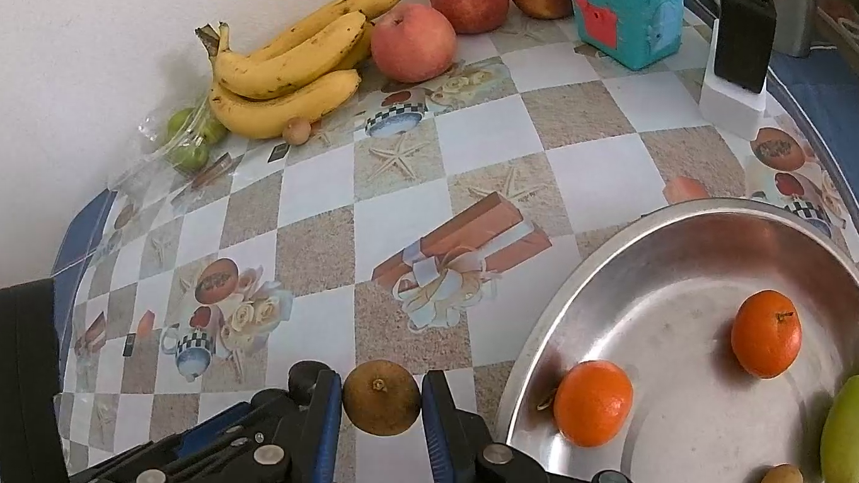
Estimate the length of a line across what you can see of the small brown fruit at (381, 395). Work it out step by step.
True size ≈ 2.4 cm
Edge pixels: (381, 360), (381, 435)
Apparent size = 435 - 360 = 75 px
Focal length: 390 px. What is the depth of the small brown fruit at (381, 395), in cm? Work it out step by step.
Distance from the camera = focal length * true size / apparent size = 390 * 2.4 / 75 = 12.5 cm
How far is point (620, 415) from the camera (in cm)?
12.3
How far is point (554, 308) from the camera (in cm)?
14.9
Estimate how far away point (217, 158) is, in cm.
39.5
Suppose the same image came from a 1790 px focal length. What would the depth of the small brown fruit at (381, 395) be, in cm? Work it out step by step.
Distance from the camera = focal length * true size / apparent size = 1790 * 2.4 / 75 = 57.3 cm
